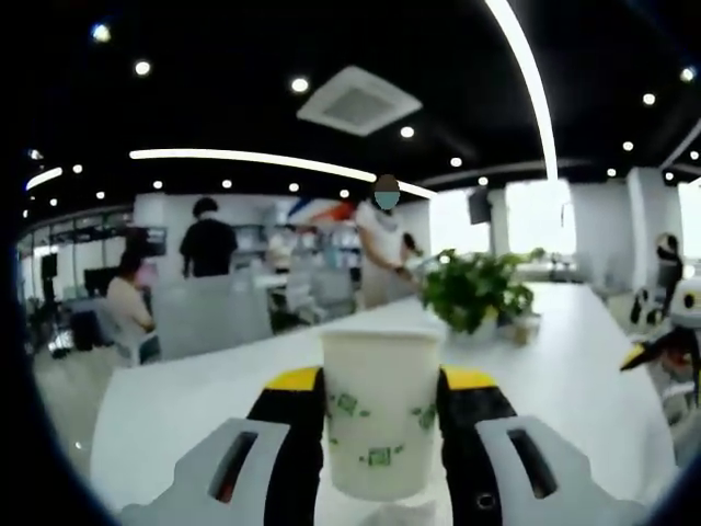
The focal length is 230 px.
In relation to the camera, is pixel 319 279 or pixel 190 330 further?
pixel 319 279

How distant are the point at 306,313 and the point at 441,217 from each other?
4.611 meters

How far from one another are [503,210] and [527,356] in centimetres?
524.0

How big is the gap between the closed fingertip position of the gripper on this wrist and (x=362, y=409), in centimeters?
3.1

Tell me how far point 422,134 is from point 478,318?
3472 mm

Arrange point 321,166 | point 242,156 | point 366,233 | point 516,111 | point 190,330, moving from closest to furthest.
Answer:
point 190,330 → point 366,233 → point 516,111 → point 242,156 → point 321,166

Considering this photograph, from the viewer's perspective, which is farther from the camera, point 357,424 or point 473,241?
point 473,241

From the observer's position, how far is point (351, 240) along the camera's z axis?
562.4 cm

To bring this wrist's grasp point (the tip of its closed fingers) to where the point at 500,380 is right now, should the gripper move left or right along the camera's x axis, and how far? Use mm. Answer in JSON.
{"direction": "right", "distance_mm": 296}

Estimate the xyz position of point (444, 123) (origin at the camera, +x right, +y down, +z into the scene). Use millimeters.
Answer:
(1012, -2124, 2802)

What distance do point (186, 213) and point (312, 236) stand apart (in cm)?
284.7

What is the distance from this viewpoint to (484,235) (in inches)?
201.72

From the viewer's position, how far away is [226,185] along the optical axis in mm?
3963

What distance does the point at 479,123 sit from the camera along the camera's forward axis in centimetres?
267.6

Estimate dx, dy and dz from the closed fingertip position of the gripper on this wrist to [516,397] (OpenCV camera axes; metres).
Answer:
(0.298, 0.215, 0.242)

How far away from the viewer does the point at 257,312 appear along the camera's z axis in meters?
0.828

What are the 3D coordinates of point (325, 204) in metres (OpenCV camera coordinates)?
(-1.275, -1.714, 5.884)

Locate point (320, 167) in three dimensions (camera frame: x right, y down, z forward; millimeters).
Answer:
(-925, -1755, 3656)

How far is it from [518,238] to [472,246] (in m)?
1.194

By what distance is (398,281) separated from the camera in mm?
1440

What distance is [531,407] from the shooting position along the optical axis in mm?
320

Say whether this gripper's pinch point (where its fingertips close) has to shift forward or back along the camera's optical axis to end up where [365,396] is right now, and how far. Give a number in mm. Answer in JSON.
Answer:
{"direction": "back", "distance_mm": 25}

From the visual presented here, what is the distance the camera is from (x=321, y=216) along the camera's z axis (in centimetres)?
568.6

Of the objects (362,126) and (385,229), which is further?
(362,126)

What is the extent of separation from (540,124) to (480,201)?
148.8 cm

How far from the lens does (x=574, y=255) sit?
3633mm

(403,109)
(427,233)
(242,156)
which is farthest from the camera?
(427,233)
